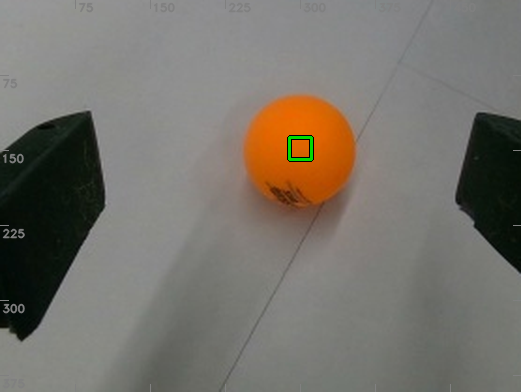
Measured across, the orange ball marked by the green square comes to 3.8cm.
